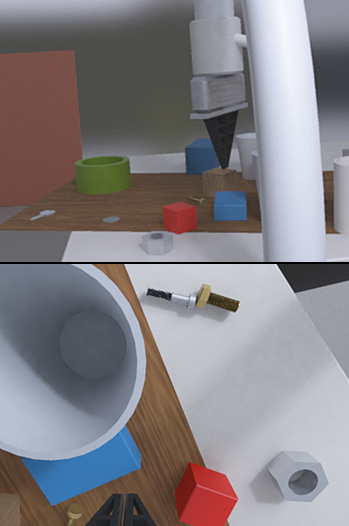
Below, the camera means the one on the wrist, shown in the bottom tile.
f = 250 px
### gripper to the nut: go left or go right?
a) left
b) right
b

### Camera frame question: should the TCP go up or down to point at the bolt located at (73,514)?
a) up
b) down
b

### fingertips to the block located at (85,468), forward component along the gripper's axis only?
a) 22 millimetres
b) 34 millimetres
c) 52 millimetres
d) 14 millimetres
c

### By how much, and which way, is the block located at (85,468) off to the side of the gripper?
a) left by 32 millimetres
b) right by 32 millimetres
a

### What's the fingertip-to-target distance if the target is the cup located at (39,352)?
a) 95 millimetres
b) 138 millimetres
a

